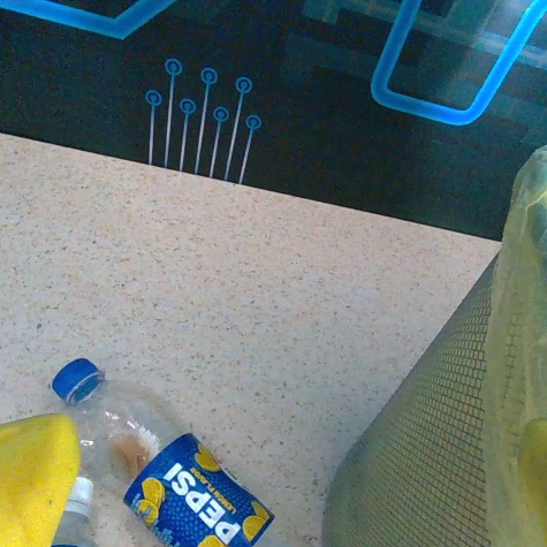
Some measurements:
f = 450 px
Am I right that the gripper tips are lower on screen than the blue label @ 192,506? no
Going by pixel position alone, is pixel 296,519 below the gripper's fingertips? yes
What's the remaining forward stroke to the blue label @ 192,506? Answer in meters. roughly 0.102 meters
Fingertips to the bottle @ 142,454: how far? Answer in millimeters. roughly 222 millimeters
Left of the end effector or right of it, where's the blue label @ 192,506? left
